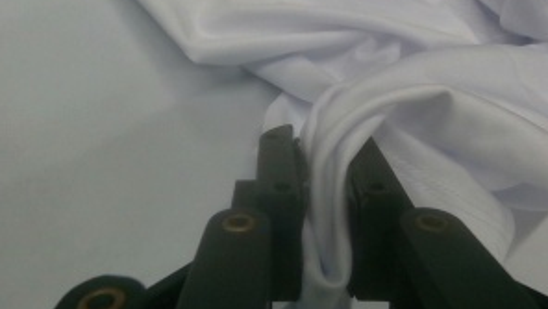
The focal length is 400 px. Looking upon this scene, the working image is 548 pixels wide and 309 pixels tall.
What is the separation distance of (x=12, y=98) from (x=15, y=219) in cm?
4.5

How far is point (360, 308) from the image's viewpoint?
14.0 centimetres

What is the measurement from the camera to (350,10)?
0.529 ft

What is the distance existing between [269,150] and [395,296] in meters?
0.042

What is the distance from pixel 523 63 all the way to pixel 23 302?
190 millimetres

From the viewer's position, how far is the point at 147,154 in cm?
14.9

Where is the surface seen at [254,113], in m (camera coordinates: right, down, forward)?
(-0.008, -0.017, 0.164)

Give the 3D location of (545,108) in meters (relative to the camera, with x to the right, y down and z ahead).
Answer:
(0.099, -0.017, 0.145)

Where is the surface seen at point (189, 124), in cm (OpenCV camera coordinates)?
(-3.3, -1.2, 15.7)

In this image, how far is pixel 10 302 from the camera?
125 mm

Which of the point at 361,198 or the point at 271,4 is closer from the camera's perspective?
the point at 361,198

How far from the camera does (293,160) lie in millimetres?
90

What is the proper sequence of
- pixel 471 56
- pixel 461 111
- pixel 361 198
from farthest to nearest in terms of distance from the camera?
pixel 471 56 → pixel 461 111 → pixel 361 198

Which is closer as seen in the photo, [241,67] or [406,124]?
[406,124]

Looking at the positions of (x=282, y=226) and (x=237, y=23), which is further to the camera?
(x=237, y=23)

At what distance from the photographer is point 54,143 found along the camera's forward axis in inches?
5.67

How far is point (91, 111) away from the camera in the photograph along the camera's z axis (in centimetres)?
15.0

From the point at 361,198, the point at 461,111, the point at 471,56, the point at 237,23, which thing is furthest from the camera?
the point at 237,23

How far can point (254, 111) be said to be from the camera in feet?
0.539

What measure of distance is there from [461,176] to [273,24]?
0.089m

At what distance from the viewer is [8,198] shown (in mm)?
135

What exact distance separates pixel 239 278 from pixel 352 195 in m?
0.033

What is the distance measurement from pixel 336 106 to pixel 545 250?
0.420 ft
